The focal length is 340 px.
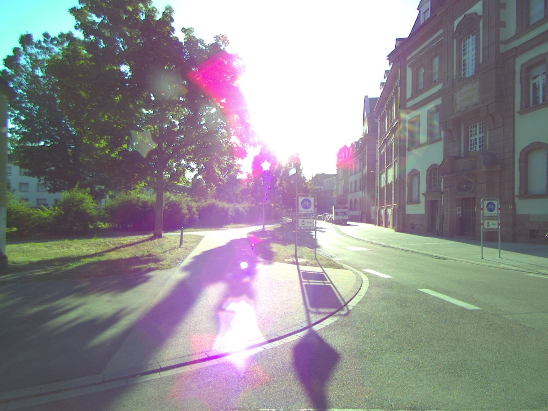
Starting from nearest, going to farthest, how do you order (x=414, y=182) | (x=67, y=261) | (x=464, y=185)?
(x=67, y=261)
(x=464, y=185)
(x=414, y=182)

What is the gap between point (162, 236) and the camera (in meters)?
15.1

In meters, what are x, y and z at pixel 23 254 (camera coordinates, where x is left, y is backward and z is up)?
(7.00, -9.16, -1.32)

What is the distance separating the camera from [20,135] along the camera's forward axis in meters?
47.4

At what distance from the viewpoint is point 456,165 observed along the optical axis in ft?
71.5

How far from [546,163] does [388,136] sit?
2165 centimetres

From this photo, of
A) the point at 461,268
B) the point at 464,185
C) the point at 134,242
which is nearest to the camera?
the point at 461,268

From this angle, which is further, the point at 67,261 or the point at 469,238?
the point at 469,238

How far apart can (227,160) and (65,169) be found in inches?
1594

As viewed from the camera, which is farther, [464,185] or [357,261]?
[464,185]

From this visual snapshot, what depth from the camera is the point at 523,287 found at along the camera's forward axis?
7.06m

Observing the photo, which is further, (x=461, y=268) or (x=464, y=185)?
(x=464, y=185)

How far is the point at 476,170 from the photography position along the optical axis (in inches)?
792

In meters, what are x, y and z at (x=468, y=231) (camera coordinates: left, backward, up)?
(-12.16, -21.51, -1.59)

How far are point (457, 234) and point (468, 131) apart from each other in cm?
661

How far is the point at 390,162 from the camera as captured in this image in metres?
36.4

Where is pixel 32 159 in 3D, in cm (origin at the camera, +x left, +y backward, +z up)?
(3687, -5021, 671)

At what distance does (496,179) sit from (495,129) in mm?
2792

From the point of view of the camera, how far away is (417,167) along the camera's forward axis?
27.2 metres

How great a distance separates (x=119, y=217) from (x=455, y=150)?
22.6 metres

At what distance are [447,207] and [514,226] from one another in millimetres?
4464

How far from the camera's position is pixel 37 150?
46.2 m

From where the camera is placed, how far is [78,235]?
16.0 metres
